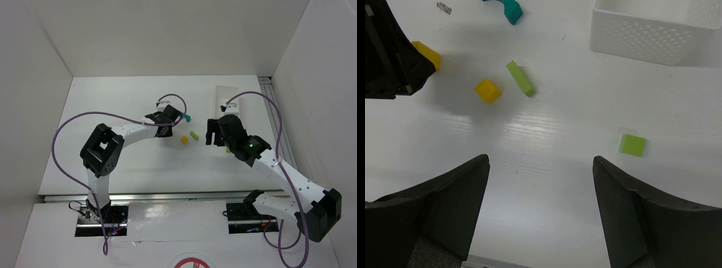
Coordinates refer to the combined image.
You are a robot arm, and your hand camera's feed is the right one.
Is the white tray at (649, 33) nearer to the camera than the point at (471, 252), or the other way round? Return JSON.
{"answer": "white tray at (649, 33)"}
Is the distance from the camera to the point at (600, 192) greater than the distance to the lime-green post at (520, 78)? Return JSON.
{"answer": false}
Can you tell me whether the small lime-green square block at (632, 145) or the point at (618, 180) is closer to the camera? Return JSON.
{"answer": "point at (618, 180)"}
